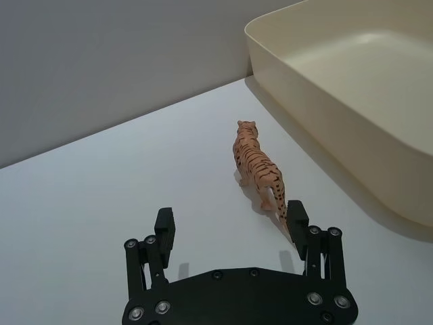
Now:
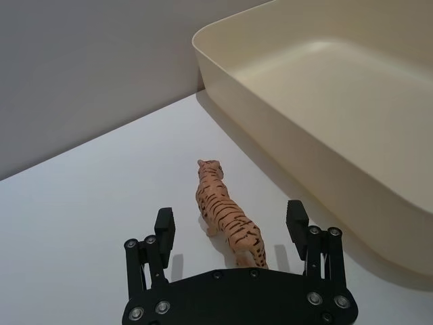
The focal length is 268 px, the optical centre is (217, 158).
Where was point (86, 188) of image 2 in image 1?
[146, 145]
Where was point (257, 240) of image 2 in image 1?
[277, 178]
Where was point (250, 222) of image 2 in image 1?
[274, 165]
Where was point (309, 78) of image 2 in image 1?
[354, 66]
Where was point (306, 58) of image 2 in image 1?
[355, 49]
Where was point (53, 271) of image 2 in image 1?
[117, 199]
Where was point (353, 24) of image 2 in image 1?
[407, 15]
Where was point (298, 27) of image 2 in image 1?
[348, 19]
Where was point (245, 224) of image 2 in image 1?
[269, 165]
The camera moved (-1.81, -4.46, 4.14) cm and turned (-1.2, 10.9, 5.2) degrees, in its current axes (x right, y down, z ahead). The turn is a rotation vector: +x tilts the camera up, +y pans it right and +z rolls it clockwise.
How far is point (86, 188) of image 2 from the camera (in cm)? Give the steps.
Match in image 1: (146, 145)
Lens distortion: small
Corrected for the turn = (146, 145) rotated by (1.2, -10.9, -5.2) degrees = (87, 148)
Shift in y = 148 − 188 = -40 px
Pixels from centre = 148 − 158 = -10 px
Depth = (focal length × move down − pixels from centre × move ahead) ÷ shift = (268 × (-4.46) − (-10) × 4.14) ÷ (-40) = (-1195.28 − (-41.4)) ÷ (-40) = -1153.88 ÷ (-40) = 28.8 cm
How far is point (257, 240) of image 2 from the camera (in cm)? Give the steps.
Match in image 1: (277, 178)
Lens distortion: small
Corrected for the turn = (277, 178) rotated by (1.2, -10.9, -5.2) degrees = (226, 169)
Shift in y = 169 − 240 = -71 px
Pixels from centre = 169 − 158 = 11 px
Depth = (focal length × move down − pixels from centre × move ahead) ÷ shift = (268 × (-4.46) − 11 × 4.14) ÷ (-71) = (-1195.28 − 45.54) ÷ (-71) = -1240.82 ÷ (-71) = 17.5 cm
